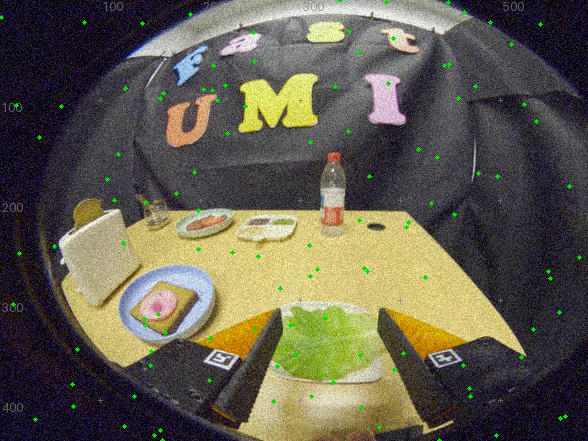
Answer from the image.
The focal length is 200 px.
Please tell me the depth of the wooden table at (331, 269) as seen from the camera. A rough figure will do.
36 cm
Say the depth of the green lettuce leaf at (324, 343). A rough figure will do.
18 cm
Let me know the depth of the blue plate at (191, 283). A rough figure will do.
32 cm
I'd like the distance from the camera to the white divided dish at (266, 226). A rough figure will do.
57 cm
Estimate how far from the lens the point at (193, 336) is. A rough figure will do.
20 cm
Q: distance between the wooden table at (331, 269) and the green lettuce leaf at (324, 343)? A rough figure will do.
19 cm
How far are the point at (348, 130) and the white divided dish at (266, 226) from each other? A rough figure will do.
55 cm
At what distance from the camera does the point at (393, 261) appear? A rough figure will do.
35 cm
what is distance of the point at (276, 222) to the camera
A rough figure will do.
60 cm
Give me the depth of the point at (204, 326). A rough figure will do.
23 cm
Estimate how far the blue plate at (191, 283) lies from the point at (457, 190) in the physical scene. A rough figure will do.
102 cm
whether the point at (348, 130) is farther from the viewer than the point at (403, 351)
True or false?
true
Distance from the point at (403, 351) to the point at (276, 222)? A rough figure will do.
55 cm
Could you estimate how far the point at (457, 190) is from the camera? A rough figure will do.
64 cm
